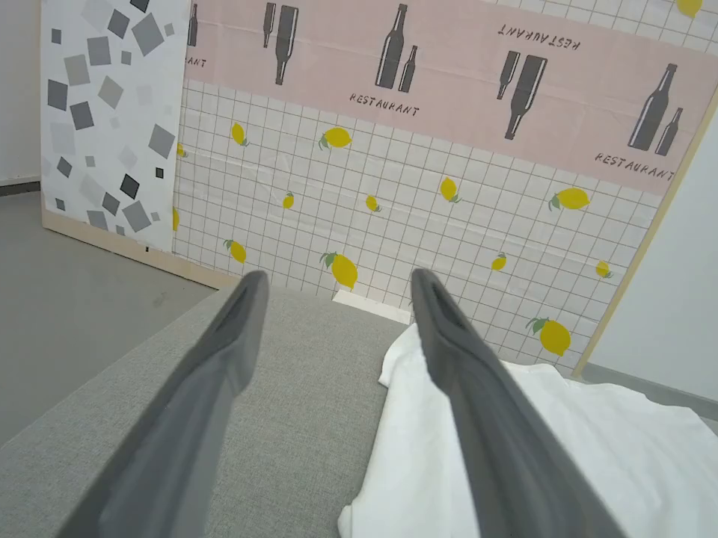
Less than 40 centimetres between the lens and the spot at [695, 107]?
Nope
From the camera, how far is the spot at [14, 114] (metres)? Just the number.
1.339
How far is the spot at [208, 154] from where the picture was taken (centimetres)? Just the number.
104.2
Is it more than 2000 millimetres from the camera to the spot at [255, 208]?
Nope
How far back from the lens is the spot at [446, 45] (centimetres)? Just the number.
84.6
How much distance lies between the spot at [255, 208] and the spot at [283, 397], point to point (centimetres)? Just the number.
81.9
